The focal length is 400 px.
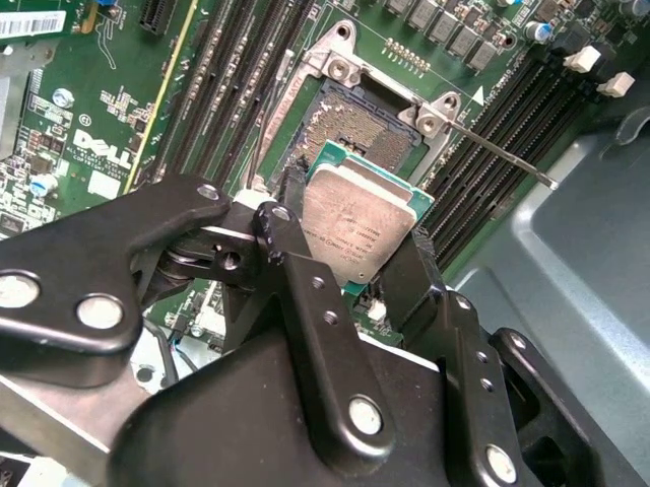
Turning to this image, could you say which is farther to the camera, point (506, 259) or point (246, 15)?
point (506, 259)

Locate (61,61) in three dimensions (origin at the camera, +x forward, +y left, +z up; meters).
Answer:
(0.165, 0.109, 0.075)

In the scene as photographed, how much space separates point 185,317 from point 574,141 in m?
0.227

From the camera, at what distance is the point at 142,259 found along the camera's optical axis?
0.270 feet

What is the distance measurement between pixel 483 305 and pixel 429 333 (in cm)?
10.0

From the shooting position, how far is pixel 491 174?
0.638 ft

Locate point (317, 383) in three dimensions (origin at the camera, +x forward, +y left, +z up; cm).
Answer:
(6.5, 0.1, -2.3)

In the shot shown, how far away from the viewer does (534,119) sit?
0.595 ft

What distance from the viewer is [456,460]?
0.068 meters

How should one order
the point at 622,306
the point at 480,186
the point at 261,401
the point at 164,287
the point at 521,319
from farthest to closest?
the point at 480,186
the point at 521,319
the point at 622,306
the point at 164,287
the point at 261,401

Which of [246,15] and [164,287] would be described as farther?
[246,15]

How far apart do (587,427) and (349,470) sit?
65 millimetres

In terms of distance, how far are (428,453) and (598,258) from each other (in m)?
0.131

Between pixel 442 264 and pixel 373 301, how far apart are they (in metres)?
0.043

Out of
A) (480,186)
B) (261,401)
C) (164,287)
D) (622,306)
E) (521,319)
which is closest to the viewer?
(261,401)

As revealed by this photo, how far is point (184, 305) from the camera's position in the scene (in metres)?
0.234

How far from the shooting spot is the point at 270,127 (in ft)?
0.593

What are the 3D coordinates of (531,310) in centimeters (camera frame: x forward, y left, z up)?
(17.3, -9.0, -3.0)

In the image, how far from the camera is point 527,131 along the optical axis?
184 millimetres

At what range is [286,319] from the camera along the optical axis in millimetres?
81

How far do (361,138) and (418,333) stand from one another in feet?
0.323

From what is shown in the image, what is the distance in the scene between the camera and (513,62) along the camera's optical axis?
17.1cm

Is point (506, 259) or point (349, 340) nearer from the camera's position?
point (349, 340)
